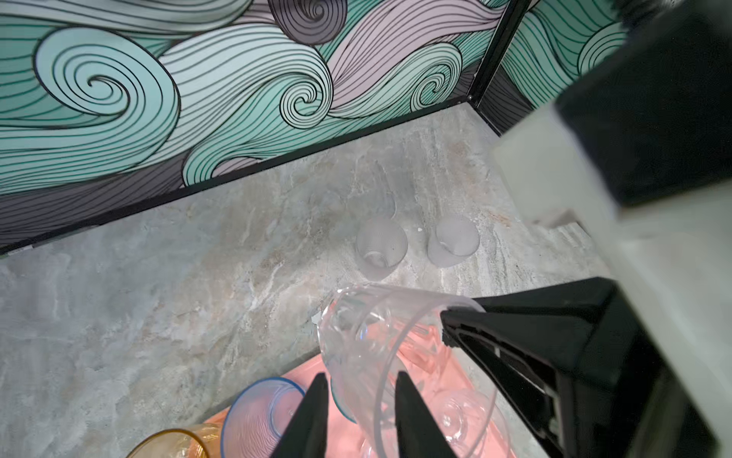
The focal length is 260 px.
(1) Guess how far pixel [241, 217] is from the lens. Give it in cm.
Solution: About 49.2 cm.
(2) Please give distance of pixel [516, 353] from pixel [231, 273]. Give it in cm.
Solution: Somewhere around 44.5 cm.
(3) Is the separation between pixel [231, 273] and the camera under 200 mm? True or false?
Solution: False
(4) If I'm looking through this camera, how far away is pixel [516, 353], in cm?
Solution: It's roughly 10.8 cm from the lens.
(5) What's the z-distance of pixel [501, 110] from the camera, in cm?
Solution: 68.8 cm, roughly.
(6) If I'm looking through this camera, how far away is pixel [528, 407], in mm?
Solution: About 123 mm.
